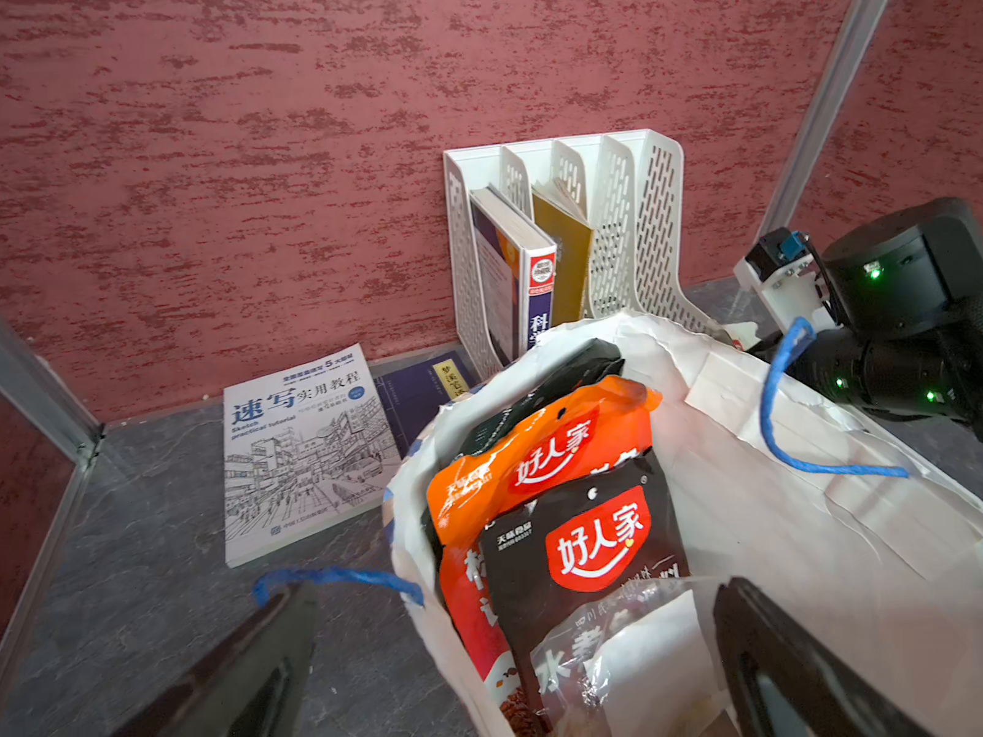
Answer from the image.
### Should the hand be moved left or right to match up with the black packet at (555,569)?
right

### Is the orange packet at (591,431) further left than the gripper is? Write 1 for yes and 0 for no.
0

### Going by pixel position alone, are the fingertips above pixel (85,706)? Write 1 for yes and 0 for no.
1

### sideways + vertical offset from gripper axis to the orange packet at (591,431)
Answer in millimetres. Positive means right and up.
(55, -86)

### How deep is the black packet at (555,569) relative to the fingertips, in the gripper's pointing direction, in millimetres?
129

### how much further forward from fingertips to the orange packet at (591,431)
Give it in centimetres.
18.4

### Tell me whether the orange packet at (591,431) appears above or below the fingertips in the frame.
above

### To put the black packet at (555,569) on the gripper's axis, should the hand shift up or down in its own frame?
down

